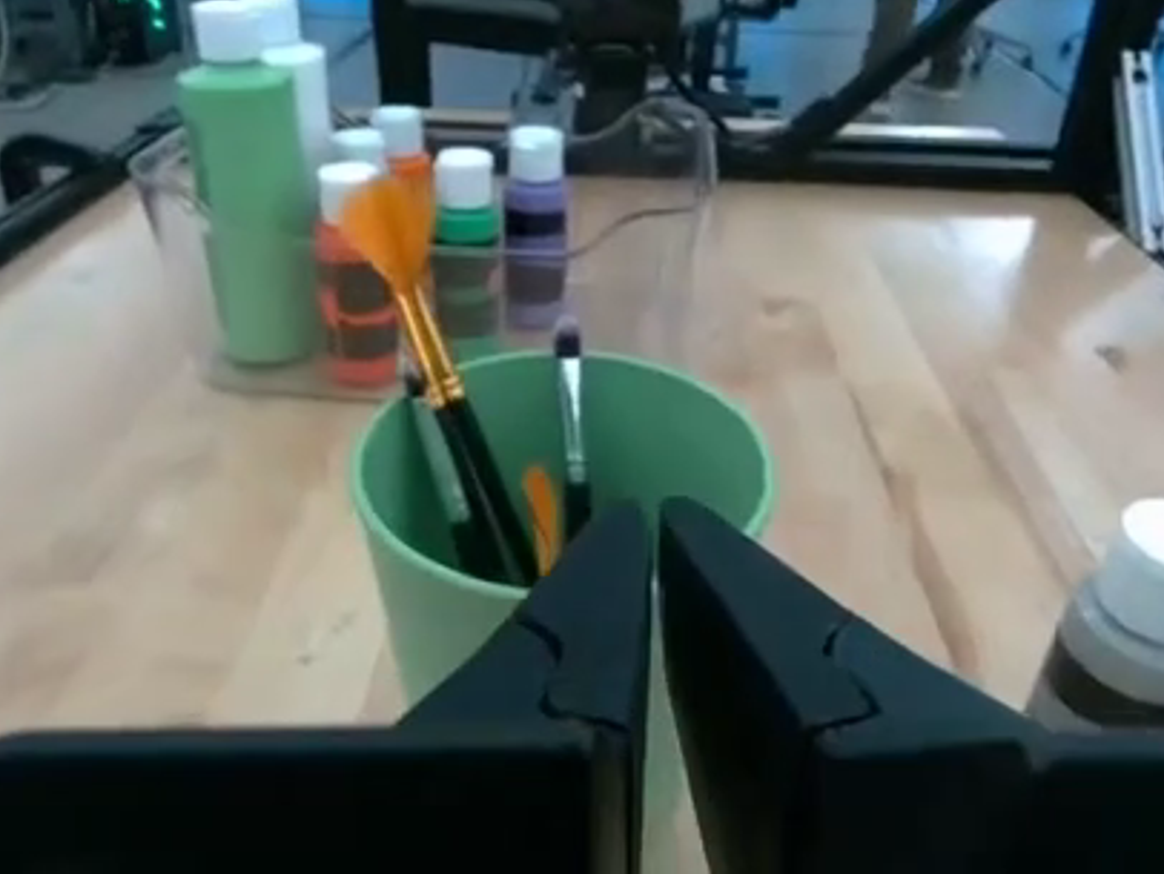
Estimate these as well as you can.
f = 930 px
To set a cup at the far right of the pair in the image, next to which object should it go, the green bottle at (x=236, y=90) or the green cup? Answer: the green cup
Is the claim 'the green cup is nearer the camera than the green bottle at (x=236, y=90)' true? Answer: yes
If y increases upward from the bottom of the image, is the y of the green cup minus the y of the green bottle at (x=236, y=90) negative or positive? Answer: negative
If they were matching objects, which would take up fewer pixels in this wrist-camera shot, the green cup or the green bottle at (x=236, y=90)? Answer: the green bottle
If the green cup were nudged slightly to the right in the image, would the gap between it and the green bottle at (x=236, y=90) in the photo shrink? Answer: no
